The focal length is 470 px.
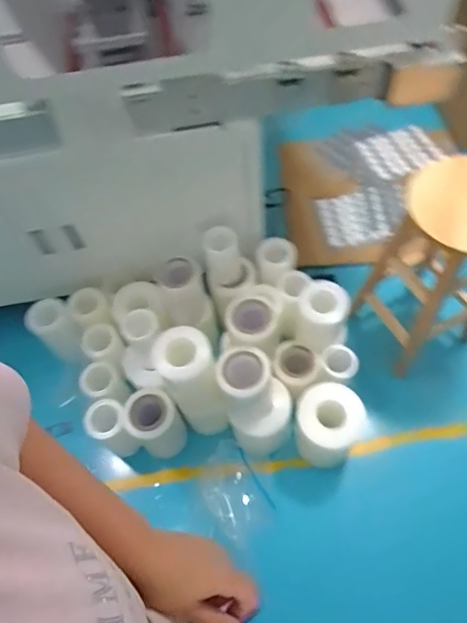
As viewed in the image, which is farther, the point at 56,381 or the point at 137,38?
the point at 56,381

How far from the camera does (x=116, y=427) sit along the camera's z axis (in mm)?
1268

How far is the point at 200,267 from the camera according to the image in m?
1.471

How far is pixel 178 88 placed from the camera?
1.077 metres

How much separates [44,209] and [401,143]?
1410 millimetres

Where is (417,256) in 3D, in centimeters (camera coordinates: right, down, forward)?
(59.6, -17.8, 153.0)

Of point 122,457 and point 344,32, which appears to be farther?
point 122,457

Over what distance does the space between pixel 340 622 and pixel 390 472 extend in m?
0.415

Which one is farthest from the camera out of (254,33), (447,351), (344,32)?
(447,351)

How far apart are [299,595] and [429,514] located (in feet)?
1.390

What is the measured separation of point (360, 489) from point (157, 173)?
3.432ft

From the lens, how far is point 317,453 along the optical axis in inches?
54.01

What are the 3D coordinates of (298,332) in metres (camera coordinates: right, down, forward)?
(0.187, 0.061, 1.347)

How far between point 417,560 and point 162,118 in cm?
132.6

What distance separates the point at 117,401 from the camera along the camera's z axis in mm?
1327

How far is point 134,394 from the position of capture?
1289 millimetres

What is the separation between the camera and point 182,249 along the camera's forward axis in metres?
1.429

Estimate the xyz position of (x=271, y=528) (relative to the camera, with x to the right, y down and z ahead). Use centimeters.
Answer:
(10.9, 62.6, 136.0)

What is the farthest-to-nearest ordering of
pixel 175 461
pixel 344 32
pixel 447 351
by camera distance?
pixel 447 351 → pixel 175 461 → pixel 344 32

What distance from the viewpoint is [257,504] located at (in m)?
1.379

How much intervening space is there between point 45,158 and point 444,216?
3.141 feet

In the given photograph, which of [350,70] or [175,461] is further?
[175,461]

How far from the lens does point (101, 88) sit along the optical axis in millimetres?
1033
